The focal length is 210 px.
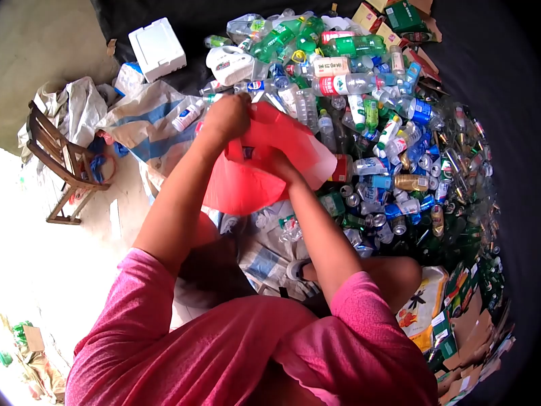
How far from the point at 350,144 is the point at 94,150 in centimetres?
135.7

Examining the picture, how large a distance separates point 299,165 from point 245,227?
0.375m

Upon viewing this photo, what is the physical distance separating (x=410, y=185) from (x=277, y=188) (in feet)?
2.201

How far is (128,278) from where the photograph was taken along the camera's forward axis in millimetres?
237

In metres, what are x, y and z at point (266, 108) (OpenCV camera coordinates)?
(-0.005, -0.195, 0.400)

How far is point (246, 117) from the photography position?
36.7 centimetres

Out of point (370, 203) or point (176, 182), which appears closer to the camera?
point (176, 182)

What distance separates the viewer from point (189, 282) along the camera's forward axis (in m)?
0.387

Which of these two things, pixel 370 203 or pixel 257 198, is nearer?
pixel 257 198

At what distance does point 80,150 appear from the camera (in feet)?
2.404

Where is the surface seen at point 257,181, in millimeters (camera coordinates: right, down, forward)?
(-28, -45, 441)

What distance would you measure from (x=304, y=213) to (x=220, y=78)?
780mm

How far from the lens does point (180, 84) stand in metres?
0.917

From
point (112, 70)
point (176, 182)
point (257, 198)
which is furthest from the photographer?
point (112, 70)

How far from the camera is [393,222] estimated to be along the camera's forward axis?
0.782m

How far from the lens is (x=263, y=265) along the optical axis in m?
0.864

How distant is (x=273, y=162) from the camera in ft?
1.544

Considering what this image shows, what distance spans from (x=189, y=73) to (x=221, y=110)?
0.825 metres

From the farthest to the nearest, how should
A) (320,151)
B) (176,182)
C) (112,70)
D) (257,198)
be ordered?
1. (112,70)
2. (320,151)
3. (257,198)
4. (176,182)

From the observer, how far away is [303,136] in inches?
23.43

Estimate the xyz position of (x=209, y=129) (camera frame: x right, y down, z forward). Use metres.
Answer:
(-0.101, -0.123, 0.325)

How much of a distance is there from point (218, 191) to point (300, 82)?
0.632 meters
